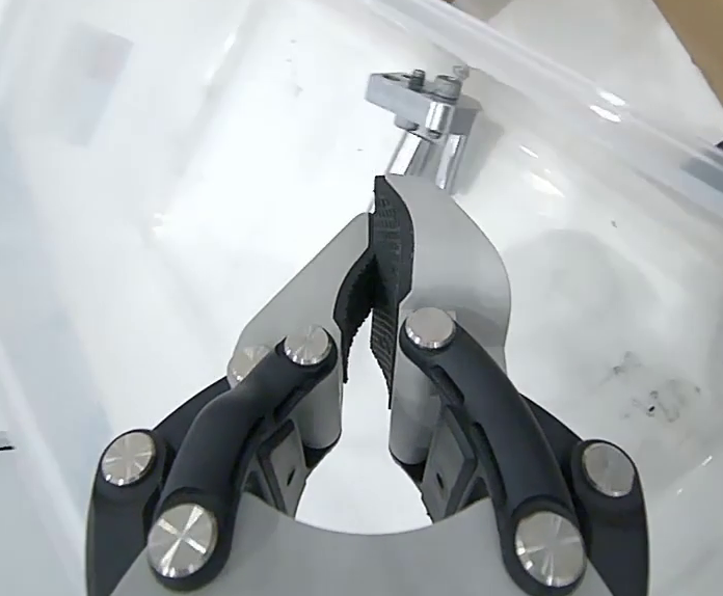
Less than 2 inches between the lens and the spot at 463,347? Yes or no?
No
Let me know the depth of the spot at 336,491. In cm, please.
24.2 centimetres or so.
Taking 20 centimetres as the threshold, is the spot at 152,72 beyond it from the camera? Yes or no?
Yes
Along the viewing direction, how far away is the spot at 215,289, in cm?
The spot at 215,289 sits about 27.8 centimetres away.
